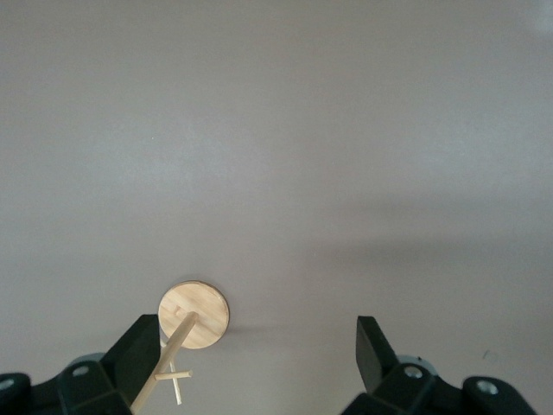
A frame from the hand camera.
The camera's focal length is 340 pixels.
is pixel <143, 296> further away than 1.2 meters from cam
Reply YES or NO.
NO

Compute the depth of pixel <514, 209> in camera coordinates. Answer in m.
0.60 meters

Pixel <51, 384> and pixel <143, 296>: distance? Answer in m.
0.57 meters

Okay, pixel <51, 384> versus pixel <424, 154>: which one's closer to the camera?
pixel <51, 384>

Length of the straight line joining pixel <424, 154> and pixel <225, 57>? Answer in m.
0.39 meters

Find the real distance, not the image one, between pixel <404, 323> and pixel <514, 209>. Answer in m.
0.29 meters

